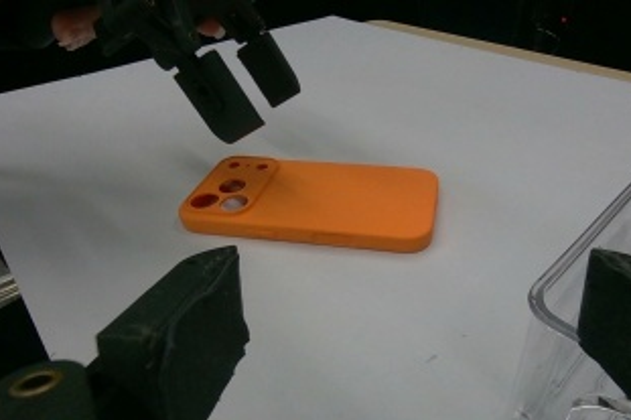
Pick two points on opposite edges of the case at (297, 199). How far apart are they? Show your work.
Real span ~ 14.9 cm
Edge pixels: (193, 189), (435, 213)
Span in the image = sqrt((435 - 193)**2 + (213 - 189)**2) = 243 px
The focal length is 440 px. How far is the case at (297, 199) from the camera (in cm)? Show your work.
Depth = focal length * real span / span in the image = 440 * 14.9 / 243 = 27.0 cm
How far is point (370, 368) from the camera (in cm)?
18.4
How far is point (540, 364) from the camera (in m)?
0.120
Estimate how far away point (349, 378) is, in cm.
18.1
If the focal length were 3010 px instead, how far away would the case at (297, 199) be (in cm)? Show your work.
Depth = focal length * real span / span in the image = 3010 * 14.9 / 243 = 184.6 cm
